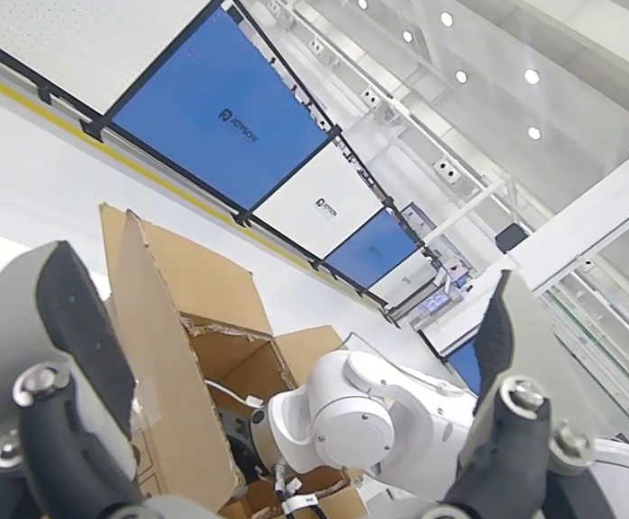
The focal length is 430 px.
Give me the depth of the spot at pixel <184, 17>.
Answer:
223.1cm.
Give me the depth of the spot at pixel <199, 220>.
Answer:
293.7cm.
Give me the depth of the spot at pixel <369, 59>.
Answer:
678.2cm.
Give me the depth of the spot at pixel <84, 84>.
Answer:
220.3cm.
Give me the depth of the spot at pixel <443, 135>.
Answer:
678.7cm.
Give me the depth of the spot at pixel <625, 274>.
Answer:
629.7cm.
